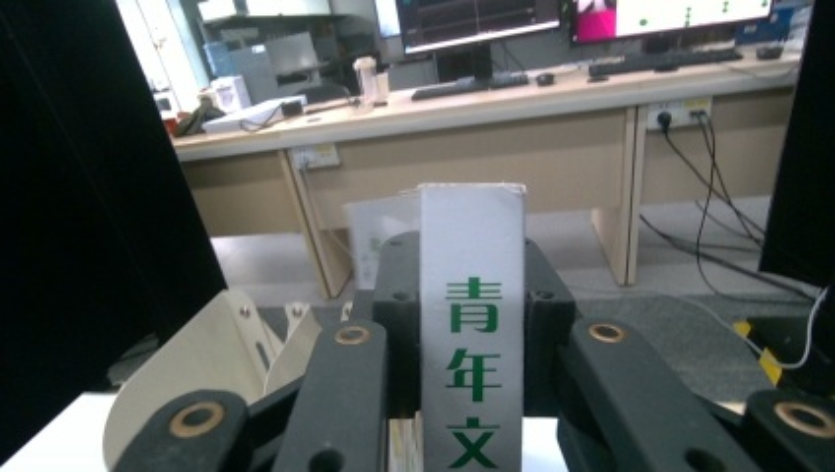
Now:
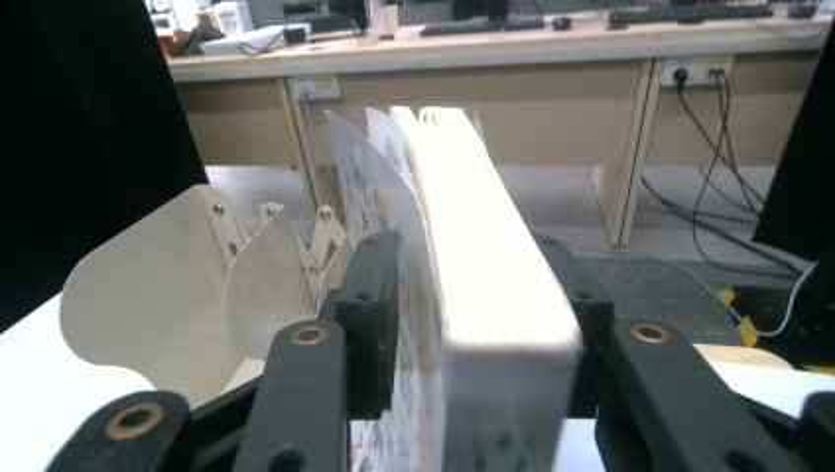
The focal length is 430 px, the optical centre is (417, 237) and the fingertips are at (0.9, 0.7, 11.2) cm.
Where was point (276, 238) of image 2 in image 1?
[305, 339]
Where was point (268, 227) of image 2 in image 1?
[298, 330]
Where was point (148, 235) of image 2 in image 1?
[181, 346]
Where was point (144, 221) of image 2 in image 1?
[178, 335]
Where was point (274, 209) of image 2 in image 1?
[300, 310]
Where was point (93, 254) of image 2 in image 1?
[137, 374]
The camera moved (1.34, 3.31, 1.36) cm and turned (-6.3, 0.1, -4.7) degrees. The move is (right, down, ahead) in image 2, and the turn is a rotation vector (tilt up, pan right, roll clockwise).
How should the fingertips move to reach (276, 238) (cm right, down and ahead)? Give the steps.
Match in image 1: (305, 339)
Lens distortion: small
Corrected for the turn = (305, 339) rotated by (6.3, -0.1, 4.7) degrees = (300, 281)
Parallax in y = 281 - 238 = 43 px
Pixels from centre = 281 - 237 = 44 px
Depth = (focal length · move down - pixels from centre · move ahead) / parallax = (430 · 3.31 - 44 · 1.36) / 43 = (1423.3 - 59.84) / 43 = 1363.46 / 43 = 31.7 cm
Right of the camera = (x - centre x) · depth / focal length = (276 - 417) · 31.7 / 430 = -10.4 cm
Down from the camera = (y - centre y) · depth / focal length = (238 - 237) · 31.7 / 430 = 0.1 cm
Offset = (right, down, depth) - fingertips = (-10.4, 0.1, 31.7) - (0.9, 0.7, 11.2) = (-11.3, -0.6, 20.5) cm
If I closed now, would that point be between the fingertips? no
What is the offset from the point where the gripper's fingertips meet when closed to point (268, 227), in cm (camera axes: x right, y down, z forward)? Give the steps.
Match in image 1: (298, 330)
Lens distortion: small
Corrected for the turn = (298, 330) rotated by (6.3, -0.1, 4.7) degrees = (294, 272)
Parallax in y = 272 - 227 = 45 px
Pixels from centre = 272 - 237 = 35 px
Depth = (focal length · move down - pixels from centre · move ahead) / parallax = (430 · 3.31 - 35 · 1.36) / 45 = (1423.3 - 47.6) / 45 = 1375.7 / 45 = 30.6 cm
Right of the camera = (x - centre x) · depth / focal length = (268 - 417) · 30.6 / 430 = -10.6 cm
Down from the camera = (y - centre y) · depth / focal length = (227 - 237) · 30.6 / 430 = -0.7 cm
Offset = (right, down, depth) - fingertips = (-10.6, -0.7, 30.6) - (0.9, 0.7, 11.2) = (-11.5, -1.4, 19.4) cm
If I closed now, would that point be between the fingertips? no
